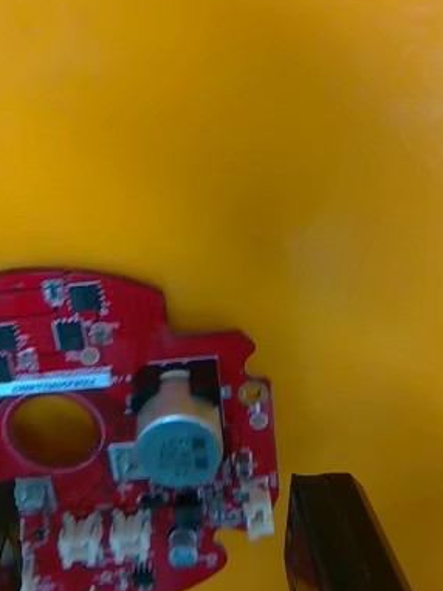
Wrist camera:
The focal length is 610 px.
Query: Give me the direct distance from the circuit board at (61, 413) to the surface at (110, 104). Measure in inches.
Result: About 2.7 inches, straight-line.
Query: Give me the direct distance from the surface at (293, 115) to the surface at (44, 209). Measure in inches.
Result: About 1.8 inches, straight-line.
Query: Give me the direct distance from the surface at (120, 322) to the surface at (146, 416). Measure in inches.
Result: About 0.7 inches, straight-line.
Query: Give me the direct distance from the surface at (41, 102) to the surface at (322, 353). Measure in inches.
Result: About 3.0 inches, straight-line.
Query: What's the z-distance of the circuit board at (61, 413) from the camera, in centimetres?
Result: Around 13.3 centimetres.
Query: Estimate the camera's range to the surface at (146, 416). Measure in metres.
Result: About 0.116 metres.
